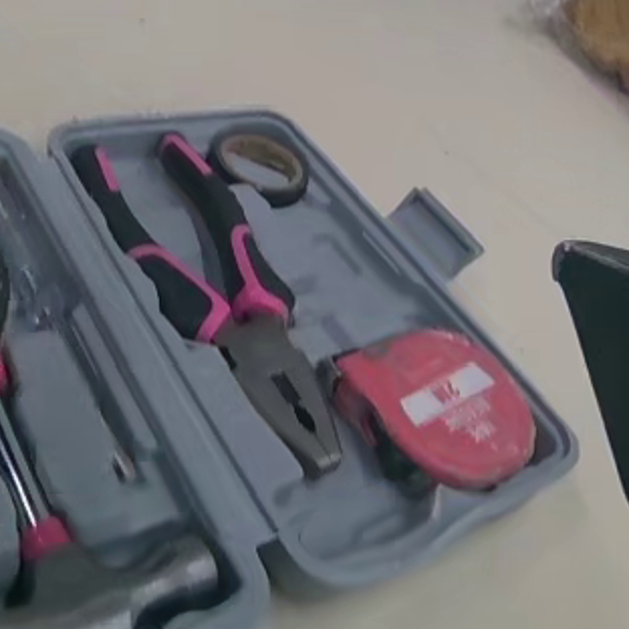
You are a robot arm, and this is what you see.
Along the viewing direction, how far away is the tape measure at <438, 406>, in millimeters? 252 mm
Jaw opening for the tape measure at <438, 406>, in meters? 0.06 m
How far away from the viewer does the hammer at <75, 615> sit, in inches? 7 in
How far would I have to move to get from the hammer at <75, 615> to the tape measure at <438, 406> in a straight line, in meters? 0.13 m
